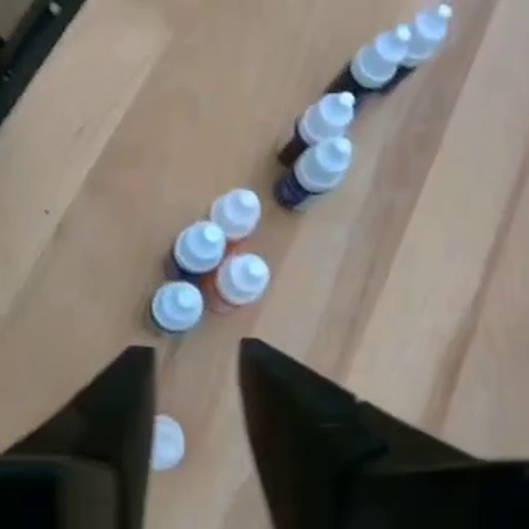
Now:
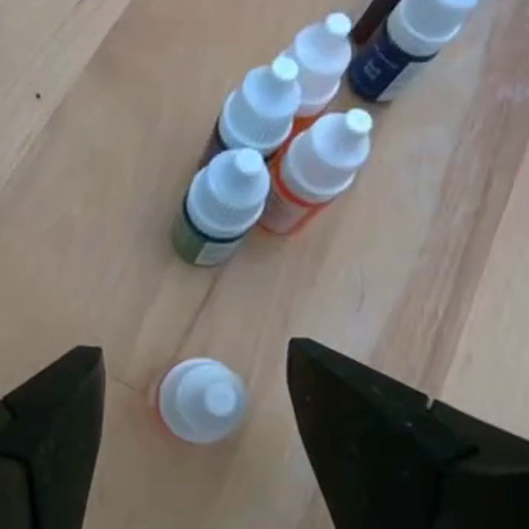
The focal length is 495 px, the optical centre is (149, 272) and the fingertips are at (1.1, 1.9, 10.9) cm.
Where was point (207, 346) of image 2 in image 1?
[168, 398]
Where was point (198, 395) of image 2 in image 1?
[156, 447]
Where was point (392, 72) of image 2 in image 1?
[299, 198]
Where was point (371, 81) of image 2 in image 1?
[287, 199]
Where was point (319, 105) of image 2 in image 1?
[242, 237]
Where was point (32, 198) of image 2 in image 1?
[45, 290]
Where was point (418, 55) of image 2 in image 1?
[315, 191]
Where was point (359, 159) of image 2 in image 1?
[259, 287]
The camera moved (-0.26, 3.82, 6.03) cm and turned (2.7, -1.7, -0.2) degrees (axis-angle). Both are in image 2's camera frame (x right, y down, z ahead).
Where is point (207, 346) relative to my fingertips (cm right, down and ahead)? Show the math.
Same point in image 1: (168, 398)
Lens distortion: small
With the camera's turn undone = (168, 398) rotated by (-2.7, 1.7, 0.2) degrees = (183, 423)
Parallax in y = 423 - 346 = 77 px
Pixels from centre = 423 - 272 = 151 px
Depth = (focal length * move down - pixels from centre * move ahead) / parallax = (495 * 3.82 - 151 * 6.03) / 77 = (1890.9 - 910.53) / 77 = 980.37 / 77 = 12.7 cm
Right of the camera = (x - centre x) * depth / focal length = (207 - 149) * 12.7 / 495 = 1.5 cm
Down from the camera = (y - centre y) * depth / focal length = (346 - 272) * 12.7 / 495 = 1.9 cm
From the fingertips = (right, down, depth) - fingertips = (1.5, 1.9, 12.7) - (1.1, 1.9, 10.9) = (0.4, 0.0, 1.8) cm
Between the fingers? no
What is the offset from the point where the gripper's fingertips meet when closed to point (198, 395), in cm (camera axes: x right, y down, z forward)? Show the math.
Same point in image 1: (156, 447)
Lens distortion: small
With the camera's turn undone = (156, 447) rotated by (-2.7, 1.7, 0.2) degrees = (170, 474)
Parallax in y = 474 - 395 = 79 px
Pixels from centre = 474 - 272 = 202 px
Depth = (focal length * move down - pixels from centre * move ahead) / parallax = (495 * 3.82 - 202 * 6.03) / 79 = (1890.9 - 1218.06) / 79 = 672.84 / 79 = 8.5 cm
Right of the camera = (x - centre x) * depth / focal length = (198 - 149) * 8.5 / 495 = 0.8 cm
Down from the camera = (y - centre y) * depth / focal length = (395 - 272) * 8.5 / 495 = 2.1 cm
From the fingertips = (right, down, depth) - fingertips = (0.8, 2.1, 8.5) - (1.1, 1.9, 10.9) = (-0.3, 0.2, -2.4) cm
Between the fingers? yes
